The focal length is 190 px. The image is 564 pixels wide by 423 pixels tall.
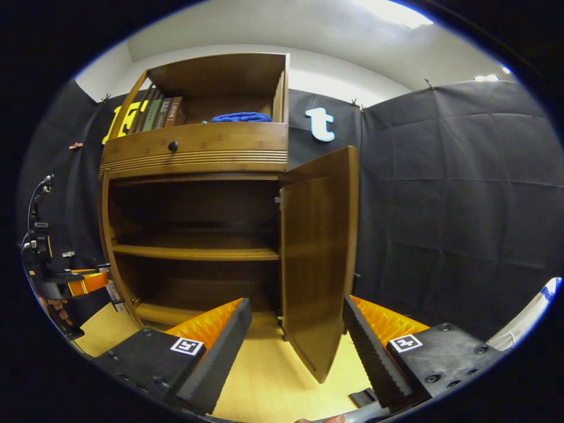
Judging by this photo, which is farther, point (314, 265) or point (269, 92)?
point (269, 92)

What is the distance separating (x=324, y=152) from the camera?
101.8cm

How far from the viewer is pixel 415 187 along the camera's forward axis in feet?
2.398

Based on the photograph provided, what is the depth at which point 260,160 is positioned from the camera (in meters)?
0.405

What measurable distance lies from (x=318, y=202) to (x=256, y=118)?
0.371 m

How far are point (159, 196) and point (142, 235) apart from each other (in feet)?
0.663

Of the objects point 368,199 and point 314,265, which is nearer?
point 314,265

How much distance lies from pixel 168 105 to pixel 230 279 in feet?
2.903

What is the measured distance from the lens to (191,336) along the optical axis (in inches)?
2.99

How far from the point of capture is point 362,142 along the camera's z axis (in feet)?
3.667

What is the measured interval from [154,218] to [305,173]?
70.3 centimetres

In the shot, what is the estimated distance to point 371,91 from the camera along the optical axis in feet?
3.703

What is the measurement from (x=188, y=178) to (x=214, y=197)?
0.354 metres

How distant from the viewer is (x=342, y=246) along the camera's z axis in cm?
19.6

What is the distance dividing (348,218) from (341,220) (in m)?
0.013

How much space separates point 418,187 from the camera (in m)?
0.714

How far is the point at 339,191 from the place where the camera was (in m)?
0.198

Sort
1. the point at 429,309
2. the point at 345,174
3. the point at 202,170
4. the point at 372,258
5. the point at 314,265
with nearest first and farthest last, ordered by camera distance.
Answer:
the point at 345,174 → the point at 314,265 → the point at 202,170 → the point at 429,309 → the point at 372,258

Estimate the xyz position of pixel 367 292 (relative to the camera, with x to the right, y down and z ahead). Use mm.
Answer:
(498, 545, 927)

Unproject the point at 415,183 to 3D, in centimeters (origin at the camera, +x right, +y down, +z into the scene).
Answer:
(64.0, -15.9, 73.1)

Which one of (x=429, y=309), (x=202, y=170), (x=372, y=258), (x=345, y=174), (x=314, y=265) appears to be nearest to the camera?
(x=345, y=174)

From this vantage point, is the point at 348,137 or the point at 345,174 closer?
the point at 345,174

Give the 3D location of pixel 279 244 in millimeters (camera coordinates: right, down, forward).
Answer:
(-5, 87, 428)
